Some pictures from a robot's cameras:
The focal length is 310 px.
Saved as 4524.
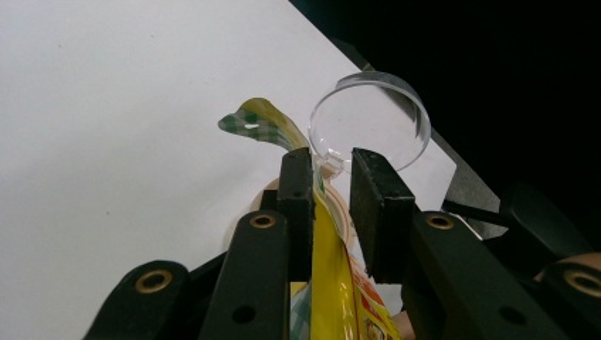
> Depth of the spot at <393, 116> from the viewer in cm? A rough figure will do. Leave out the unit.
20
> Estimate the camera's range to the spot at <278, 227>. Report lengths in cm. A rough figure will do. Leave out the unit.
7
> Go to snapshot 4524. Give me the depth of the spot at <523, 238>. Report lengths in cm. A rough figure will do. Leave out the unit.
38
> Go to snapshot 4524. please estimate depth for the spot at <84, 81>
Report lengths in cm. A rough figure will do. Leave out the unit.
28
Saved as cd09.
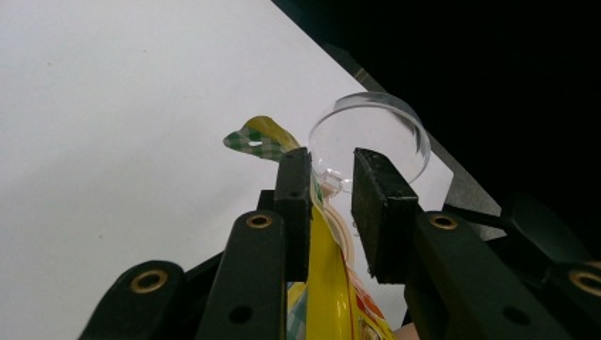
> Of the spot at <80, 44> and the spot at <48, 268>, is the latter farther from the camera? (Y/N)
N
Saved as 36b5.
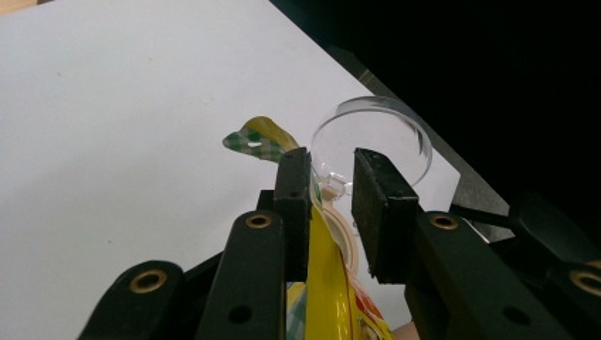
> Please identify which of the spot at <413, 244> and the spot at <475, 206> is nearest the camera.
spot at <413, 244>
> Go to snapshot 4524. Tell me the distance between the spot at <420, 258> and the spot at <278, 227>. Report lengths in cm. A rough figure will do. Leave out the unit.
3
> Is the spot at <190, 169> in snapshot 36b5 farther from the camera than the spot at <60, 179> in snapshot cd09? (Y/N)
Y
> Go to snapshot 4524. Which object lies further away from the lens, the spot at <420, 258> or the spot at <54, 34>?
spot at <54, 34>
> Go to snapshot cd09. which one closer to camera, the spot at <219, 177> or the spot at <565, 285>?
spot at <565, 285>
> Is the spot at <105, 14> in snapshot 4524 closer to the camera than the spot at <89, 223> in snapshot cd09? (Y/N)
N
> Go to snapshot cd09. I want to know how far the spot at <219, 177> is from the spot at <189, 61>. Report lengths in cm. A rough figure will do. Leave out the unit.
14
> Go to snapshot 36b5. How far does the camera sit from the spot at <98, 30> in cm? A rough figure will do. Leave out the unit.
32
